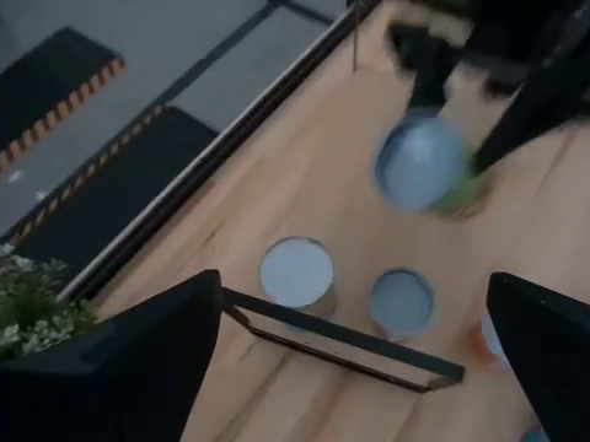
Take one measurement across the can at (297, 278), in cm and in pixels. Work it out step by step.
Physical span ≈ 6.3 cm
Opposite edges: (261, 278), (333, 278)
Span in pixels = 333 - 261 = 72 px
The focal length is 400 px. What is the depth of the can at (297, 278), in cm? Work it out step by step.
Depth = focal length * physical span / span in pixels = 400 * 6.3 / 72 = 35.0 cm
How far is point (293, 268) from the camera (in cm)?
35.1
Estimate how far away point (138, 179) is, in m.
1.62
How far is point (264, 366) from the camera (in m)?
0.45
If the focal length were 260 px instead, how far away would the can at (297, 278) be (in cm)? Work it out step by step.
Depth = focal length * physical span / span in pixels = 260 * 6.3 / 72 = 22.8 cm
